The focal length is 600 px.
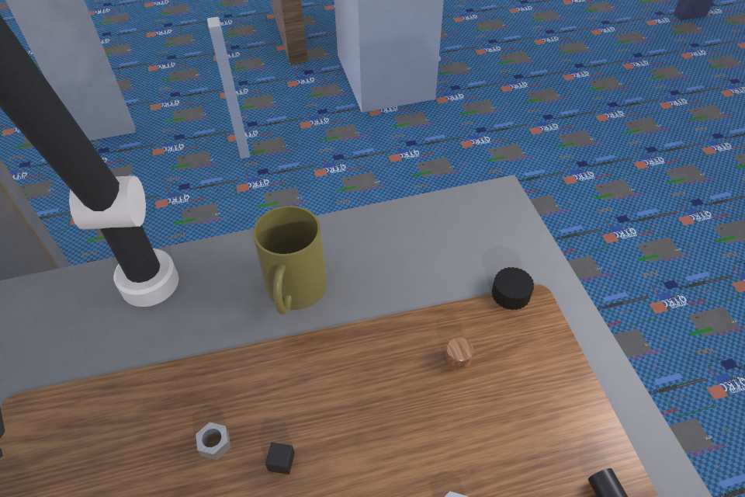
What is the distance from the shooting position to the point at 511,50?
276.3 centimetres

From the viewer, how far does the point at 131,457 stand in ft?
2.12

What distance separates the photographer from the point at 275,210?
28.70 inches

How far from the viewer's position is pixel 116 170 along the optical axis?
2279 millimetres

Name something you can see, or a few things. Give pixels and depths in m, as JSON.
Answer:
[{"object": "nut", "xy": [206, 435], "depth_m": 0.651}, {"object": "mug", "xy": [293, 267], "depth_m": 0.700}]

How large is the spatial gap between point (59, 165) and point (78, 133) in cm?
3.8

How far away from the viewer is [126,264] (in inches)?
28.61

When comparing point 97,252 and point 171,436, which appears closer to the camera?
point 171,436

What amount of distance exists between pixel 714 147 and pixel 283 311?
2204 mm

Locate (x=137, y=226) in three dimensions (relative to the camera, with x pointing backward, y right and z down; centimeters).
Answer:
(-67.8, -26.7, -2.5)

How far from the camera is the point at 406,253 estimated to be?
824mm

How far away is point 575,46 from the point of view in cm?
277.7

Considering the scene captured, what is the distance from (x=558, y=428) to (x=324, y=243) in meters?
0.39

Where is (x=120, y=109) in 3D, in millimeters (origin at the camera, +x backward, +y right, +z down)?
(-2319, -979, -542)

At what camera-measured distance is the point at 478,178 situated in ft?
7.30

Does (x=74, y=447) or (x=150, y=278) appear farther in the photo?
(x=150, y=278)

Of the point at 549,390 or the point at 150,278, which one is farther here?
the point at 150,278

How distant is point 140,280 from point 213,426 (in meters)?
0.22
